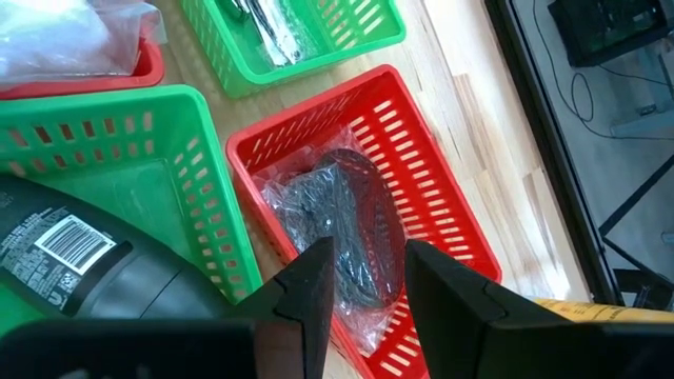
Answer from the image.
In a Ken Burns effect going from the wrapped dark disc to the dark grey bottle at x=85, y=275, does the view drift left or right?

left

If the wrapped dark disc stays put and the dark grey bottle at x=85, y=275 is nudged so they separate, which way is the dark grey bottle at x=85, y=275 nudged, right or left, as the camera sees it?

left

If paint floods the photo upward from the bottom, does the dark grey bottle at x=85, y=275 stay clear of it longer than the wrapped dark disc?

no

